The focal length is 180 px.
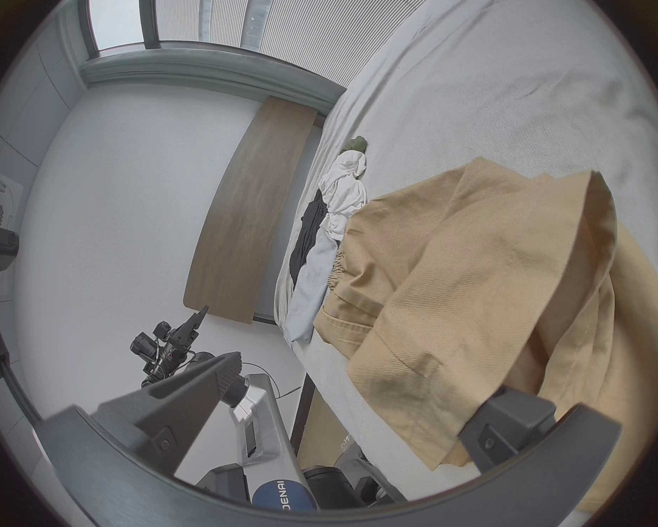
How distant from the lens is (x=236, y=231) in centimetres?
91.3

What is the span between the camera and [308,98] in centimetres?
100.3

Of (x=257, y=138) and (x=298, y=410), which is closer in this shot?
(x=257, y=138)

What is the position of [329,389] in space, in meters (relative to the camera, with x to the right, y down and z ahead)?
(0.002, 0.236, 0.304)

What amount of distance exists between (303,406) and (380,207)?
1437 mm

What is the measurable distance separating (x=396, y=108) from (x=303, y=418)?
1.719m

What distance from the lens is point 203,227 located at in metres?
0.853

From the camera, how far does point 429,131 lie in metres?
0.227

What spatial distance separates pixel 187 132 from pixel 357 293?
1.473m

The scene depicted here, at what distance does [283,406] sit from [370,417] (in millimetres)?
1214

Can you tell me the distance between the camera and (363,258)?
0.677 feet

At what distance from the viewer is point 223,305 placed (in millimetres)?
867

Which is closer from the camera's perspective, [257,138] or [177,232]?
[177,232]

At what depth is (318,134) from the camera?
3.963 feet

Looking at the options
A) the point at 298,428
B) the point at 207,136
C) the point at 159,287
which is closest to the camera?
the point at 159,287

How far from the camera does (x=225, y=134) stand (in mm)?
958

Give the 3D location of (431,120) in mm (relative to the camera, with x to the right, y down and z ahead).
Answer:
(164, -227, 223)

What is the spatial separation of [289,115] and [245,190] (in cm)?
65.9

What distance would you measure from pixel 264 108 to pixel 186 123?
0.556 m

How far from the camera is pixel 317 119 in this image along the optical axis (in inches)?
45.55

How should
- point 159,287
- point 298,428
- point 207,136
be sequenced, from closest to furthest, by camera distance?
point 159,287 → point 207,136 → point 298,428

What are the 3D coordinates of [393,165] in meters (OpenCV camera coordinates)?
(0.119, -0.179, 0.301)
